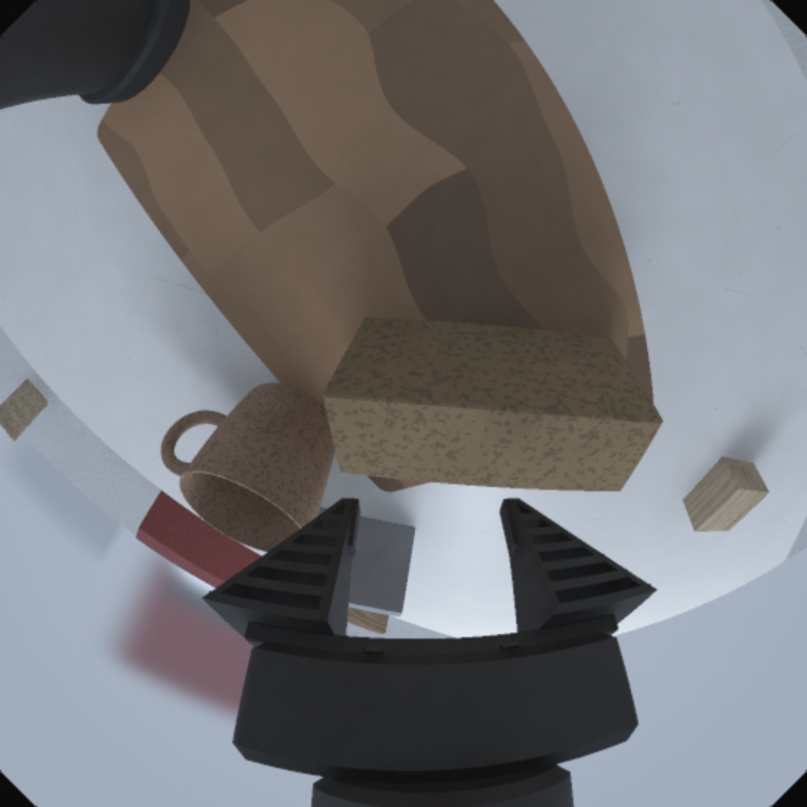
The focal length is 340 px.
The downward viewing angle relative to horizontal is 50°.
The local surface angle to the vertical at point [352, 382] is 0°.
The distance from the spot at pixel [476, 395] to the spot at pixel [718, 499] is 25.5 centimeters.
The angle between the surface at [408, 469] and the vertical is 90°.
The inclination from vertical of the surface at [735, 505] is 90°.
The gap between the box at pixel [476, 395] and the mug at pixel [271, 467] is 3.4 centimeters.
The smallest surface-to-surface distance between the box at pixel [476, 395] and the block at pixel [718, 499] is 16.0 centimeters.
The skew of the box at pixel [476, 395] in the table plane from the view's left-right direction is 1°.
